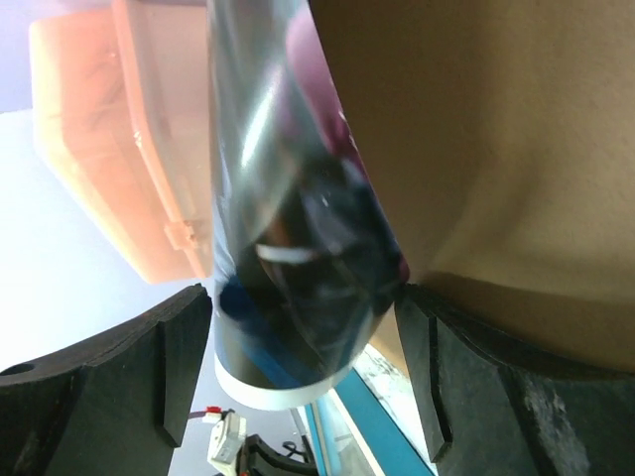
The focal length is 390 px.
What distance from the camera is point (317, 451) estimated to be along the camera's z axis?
512 mm

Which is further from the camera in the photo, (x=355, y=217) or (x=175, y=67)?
(x=175, y=67)

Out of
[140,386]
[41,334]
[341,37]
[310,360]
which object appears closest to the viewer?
[140,386]

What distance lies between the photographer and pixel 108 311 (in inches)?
33.07

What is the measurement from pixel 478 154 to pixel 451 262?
0.04 metres

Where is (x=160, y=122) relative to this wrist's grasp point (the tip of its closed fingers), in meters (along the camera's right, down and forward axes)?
(-0.152, -0.136, 0.234)

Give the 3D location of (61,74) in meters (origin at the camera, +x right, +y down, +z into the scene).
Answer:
(-0.270, -0.172, 0.400)

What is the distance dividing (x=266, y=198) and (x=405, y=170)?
57 millimetres

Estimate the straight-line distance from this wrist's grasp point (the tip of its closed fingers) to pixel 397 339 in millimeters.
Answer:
60

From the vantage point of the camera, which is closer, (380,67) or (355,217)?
(355,217)

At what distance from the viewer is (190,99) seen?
398 mm

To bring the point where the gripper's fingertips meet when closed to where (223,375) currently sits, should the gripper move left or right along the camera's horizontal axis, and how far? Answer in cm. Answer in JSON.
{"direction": "left", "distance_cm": 3.0}

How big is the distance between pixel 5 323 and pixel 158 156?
0.67 metres

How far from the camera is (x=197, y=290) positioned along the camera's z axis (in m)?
0.13

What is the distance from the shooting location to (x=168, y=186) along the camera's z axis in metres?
0.44

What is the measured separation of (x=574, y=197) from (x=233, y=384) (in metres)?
0.12

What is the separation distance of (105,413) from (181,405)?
1.66 inches

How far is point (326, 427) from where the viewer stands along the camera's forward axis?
46.2cm

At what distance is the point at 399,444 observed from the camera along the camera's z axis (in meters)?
0.21

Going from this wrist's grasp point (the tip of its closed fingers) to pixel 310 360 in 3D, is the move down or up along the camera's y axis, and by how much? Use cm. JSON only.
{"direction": "down", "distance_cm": 2.1}

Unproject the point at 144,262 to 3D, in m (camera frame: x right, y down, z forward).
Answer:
(-0.273, 0.035, 0.603)

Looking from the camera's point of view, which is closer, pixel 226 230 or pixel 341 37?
pixel 226 230

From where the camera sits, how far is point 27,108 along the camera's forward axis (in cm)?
67.6

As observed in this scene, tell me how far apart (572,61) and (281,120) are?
6.3 centimetres

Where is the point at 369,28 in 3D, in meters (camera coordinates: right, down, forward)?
(0.018, -0.076, 0.138)

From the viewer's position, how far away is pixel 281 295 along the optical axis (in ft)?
0.39

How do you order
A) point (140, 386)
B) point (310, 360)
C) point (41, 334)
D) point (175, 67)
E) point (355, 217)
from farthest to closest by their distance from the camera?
point (41, 334) → point (175, 67) → point (310, 360) → point (355, 217) → point (140, 386)
